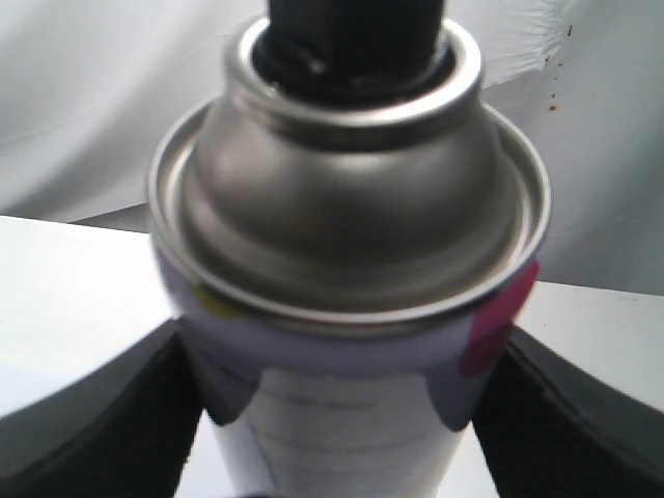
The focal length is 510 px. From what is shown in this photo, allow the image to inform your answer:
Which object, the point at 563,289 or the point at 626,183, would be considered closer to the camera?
the point at 563,289

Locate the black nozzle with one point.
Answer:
[353, 30]

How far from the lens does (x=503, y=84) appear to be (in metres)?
0.797

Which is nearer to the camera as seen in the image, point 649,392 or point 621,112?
point 649,392

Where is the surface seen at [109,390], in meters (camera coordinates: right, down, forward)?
(-0.036, 0.027, 0.085)

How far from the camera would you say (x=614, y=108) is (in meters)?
0.791

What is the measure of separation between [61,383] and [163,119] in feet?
1.708

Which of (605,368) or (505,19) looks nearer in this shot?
(605,368)

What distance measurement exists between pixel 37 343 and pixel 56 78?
52.8 cm

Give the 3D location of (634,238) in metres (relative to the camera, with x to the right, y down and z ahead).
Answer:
(0.516, 0.016, 0.878)

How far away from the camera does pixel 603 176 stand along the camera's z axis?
84.2 centimetres

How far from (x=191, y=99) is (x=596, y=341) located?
2.291 feet

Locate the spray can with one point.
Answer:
[342,260]

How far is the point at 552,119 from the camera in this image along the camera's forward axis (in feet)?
2.670

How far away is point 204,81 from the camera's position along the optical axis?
2.793ft

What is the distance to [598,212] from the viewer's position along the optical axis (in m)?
0.871

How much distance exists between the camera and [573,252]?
91.1cm

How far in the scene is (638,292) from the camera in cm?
91.6

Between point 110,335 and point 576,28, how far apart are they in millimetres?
742
